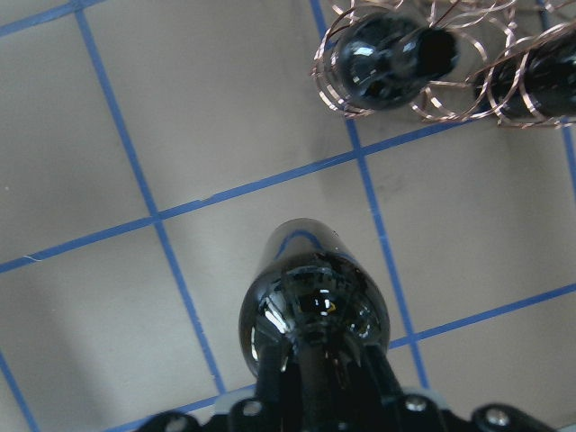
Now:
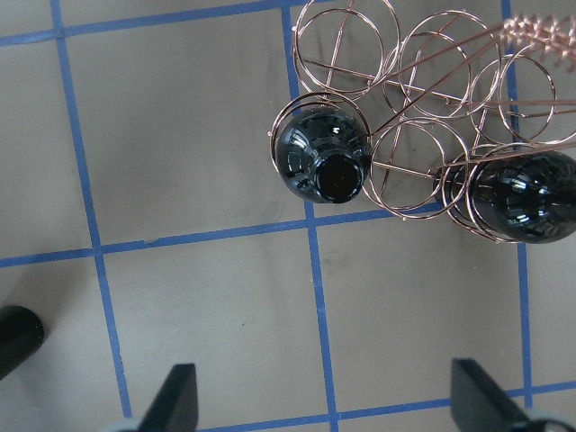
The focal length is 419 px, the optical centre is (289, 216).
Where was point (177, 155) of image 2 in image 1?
[217, 108]
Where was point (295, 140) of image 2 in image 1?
[357, 51]
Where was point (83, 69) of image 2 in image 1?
[108, 38]
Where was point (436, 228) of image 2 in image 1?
[481, 136]
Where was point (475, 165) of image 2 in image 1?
[525, 53]
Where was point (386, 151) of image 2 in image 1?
hidden
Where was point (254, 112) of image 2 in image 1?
[285, 51]
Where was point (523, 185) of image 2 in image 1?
out of view
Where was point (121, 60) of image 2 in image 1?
[145, 22]
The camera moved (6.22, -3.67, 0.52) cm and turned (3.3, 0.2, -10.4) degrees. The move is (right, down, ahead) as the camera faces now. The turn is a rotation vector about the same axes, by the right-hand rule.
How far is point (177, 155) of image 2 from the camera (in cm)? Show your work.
Match in image 1: (217, 108)
Lens distortion: small
Corrected for the turn = (217, 108) rotated by (-3.3, -0.2, 10.4) degrees = (235, 122)
Disparity in x = 235 - 177 = 58 px
Pixels from centre = 235 - 289 = -54 px
Depth = (focal length * move right - pixels from centre * move ahead) / disparity = (419 * 6.22 - (-54) * 0.52) / 58 = (2606.18 - (-28.08)) / 58 = 2634.26 / 58 = 45.4 cm
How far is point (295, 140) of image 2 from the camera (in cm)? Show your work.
Match in image 1: (357, 51)
Lens distortion: small
Corrected for the turn = (357, 51) rotated by (-3.3, -0.2, 10.4) degrees = (380, 93)
Disparity in x = 380 - 295 = 85 px
Pixels from centre = 380 - 289 = 91 px
Depth = (focal length * move right - pixels from centre * move ahead) / disparity = (419 * 6.22 - 91 * 0.52) / 85 = (2606.18 - 47.32) / 85 = 2558.86 / 85 = 30.1 cm
